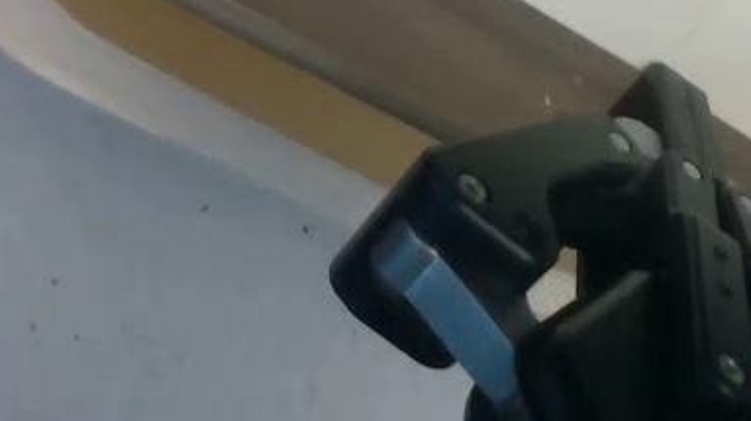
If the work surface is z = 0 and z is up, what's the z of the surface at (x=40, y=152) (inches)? about 0.0 in
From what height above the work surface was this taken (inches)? about 19.0 in
